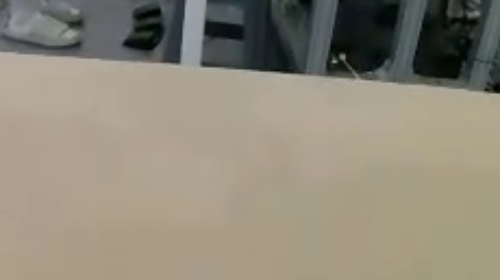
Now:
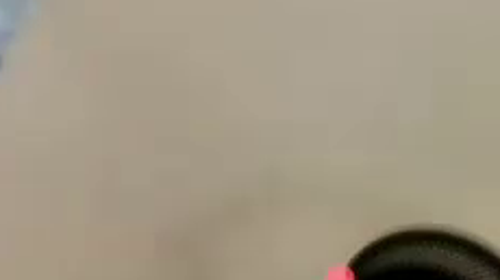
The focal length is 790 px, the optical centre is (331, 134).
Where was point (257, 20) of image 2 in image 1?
[109, 275]
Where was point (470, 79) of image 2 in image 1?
out of view
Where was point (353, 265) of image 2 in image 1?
out of view
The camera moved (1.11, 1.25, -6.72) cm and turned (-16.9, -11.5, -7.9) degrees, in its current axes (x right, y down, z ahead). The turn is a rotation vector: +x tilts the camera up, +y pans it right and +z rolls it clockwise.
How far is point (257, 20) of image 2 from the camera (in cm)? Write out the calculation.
In image 1: (109, 275)
Lens distortion: too large to triangulate
Depth ≈ 53.4 cm
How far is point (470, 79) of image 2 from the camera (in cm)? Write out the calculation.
In image 1: out of view, so can't triangulate
Depth ≈ 52.9 cm
